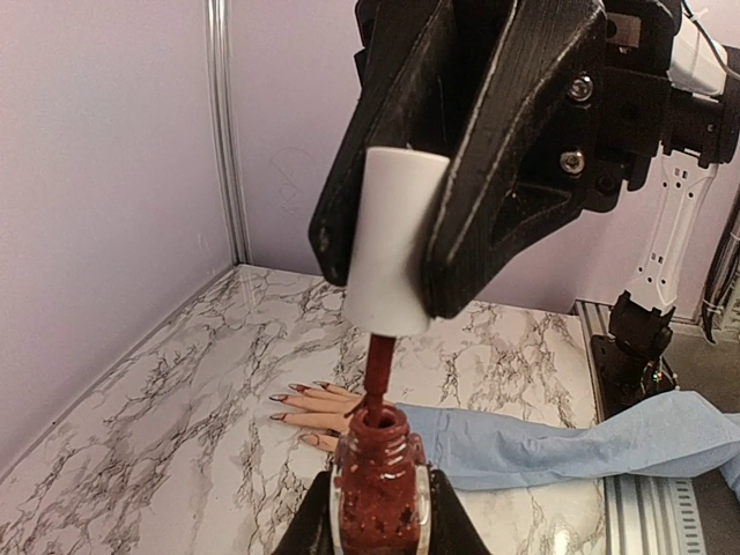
1. From this vantage point, how far off is the point at (156, 204) in centimetres? Use a full sentence.
Along the camera's viewing axis, the point at (156, 204) is 61 cm out.
2. Could you check which is nearer to the camera, the point at (86, 88) or the point at (304, 237)? Use a full sentence.
Of the point at (86, 88) and the point at (304, 237), nearest the camera position is the point at (86, 88).
3. What distance separates the point at (402, 238) from the camera in centimetres? Use a full sentence.
The camera's distance to the point at (402, 238) comes out to 6 cm.
4. closer to camera: the point at (232, 161) or the point at (248, 36)? Use a full sentence.
From the camera's viewpoint, the closer of the point at (232, 161) and the point at (248, 36) is the point at (248, 36).
5. Looking at this photo, what's the depth of the point at (301, 291) in centimetres? Use a full sentence.
The camera is separated from the point at (301, 291) by 72 cm.
